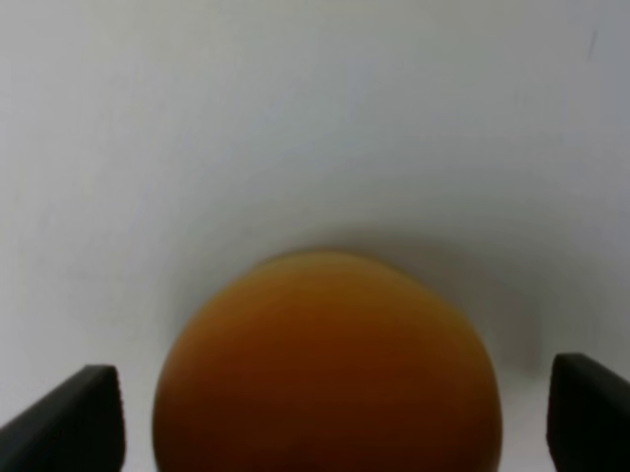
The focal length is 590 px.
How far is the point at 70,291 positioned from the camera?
0.472 feet

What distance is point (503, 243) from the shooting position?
0.450ft

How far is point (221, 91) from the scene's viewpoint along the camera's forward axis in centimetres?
13.2

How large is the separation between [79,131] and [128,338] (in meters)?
0.050

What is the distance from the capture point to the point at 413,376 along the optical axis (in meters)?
0.104

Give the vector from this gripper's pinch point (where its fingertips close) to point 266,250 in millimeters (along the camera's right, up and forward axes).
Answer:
(-16, 28, 20)

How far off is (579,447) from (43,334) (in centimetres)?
12.1

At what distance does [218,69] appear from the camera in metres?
0.131

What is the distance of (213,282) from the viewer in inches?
5.58

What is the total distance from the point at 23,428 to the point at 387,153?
0.089 m

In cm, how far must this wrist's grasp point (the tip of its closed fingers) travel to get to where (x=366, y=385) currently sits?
1.8

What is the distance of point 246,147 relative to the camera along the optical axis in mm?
134

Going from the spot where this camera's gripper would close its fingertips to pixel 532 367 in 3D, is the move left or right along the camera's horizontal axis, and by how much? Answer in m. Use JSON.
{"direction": "right", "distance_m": 0.047}

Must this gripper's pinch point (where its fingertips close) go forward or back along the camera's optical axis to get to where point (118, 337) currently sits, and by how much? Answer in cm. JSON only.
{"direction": "forward", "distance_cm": 2.6}

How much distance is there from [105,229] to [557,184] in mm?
104

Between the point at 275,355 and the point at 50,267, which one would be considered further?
the point at 50,267

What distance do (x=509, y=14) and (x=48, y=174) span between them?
10.8cm

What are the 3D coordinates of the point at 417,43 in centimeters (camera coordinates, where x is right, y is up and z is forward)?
(2.2, 4.2, 12.9)

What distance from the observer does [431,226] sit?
0.449ft

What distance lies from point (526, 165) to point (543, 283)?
0.092 ft

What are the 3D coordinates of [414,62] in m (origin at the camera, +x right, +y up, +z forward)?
(0.022, 0.039, 0.129)

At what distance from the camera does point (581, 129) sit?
0.131 metres

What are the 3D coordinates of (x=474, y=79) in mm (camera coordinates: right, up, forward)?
(35, 35, 130)

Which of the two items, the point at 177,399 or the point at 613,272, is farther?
the point at 613,272
